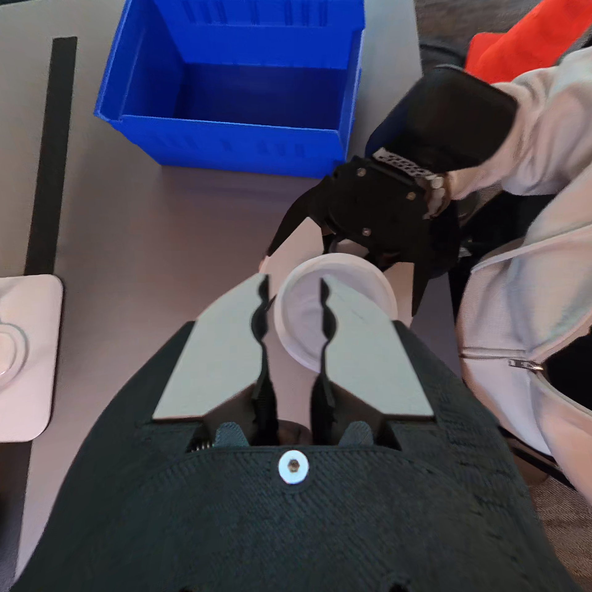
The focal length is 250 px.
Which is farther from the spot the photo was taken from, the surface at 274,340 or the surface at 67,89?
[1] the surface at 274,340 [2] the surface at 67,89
2
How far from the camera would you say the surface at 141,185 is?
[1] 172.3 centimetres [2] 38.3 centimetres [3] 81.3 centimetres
2
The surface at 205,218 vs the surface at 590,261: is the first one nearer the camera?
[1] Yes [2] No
2
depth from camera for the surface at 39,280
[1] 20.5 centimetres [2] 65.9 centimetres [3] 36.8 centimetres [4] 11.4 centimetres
3
